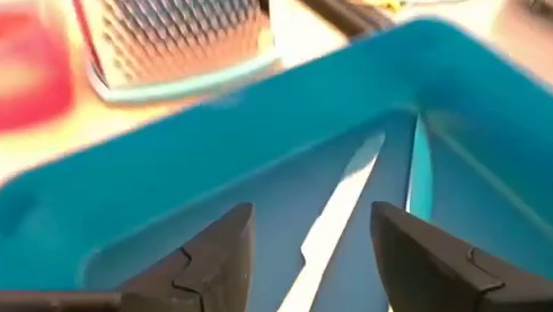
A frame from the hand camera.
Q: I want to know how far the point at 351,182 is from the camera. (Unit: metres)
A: It's about 0.220 meters away.
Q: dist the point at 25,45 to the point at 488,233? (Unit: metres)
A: Close to 0.295 meters.
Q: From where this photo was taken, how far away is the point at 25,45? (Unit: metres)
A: Roughly 0.221 meters from the viewpoint.
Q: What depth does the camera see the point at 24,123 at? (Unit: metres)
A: Roughly 0.244 meters.
